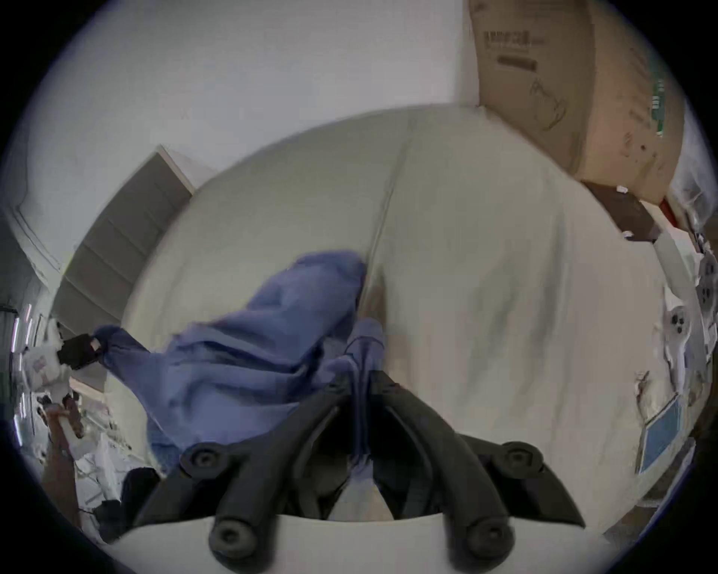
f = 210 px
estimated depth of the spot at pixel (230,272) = 34.7 cm
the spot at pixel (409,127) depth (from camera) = 48.3 cm
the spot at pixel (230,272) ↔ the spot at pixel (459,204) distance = 40.3 cm
